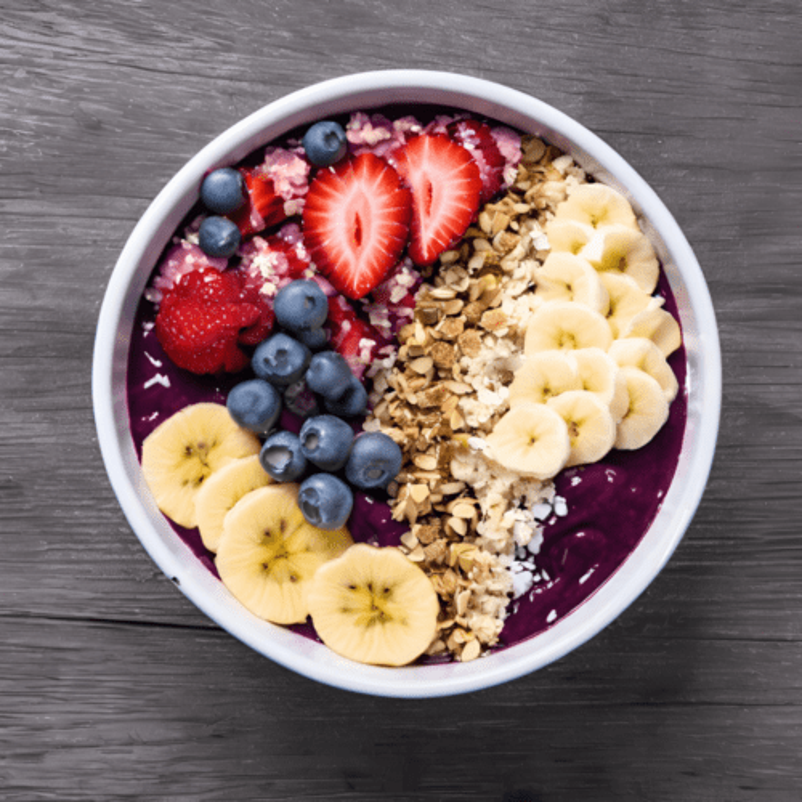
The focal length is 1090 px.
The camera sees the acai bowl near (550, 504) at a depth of 275 mm.
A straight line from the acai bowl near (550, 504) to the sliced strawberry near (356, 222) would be 86 mm long.
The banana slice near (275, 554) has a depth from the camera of 278 mm.
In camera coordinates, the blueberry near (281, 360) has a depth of 263 mm.
